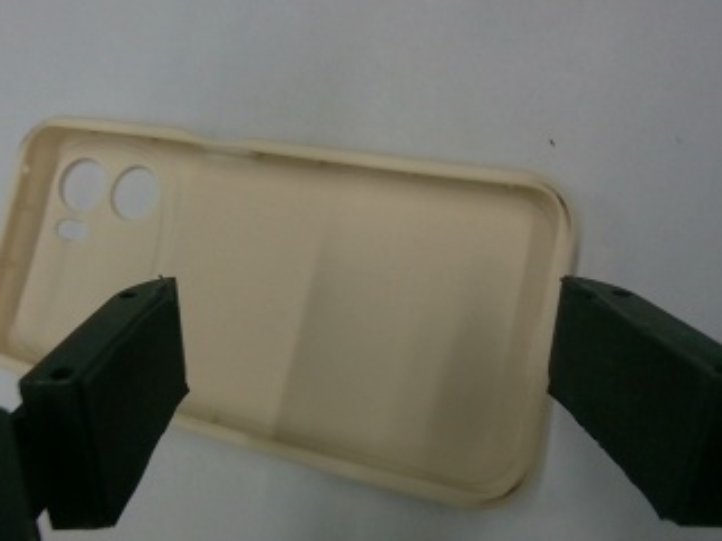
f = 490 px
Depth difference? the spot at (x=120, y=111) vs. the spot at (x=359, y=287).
2.6 cm.
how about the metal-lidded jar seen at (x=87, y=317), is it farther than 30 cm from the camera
No metal-lidded jar in view, so I can't say.
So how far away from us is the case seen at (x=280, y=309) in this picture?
13.9 cm.
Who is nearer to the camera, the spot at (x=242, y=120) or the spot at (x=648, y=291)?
The spot at (x=648, y=291).
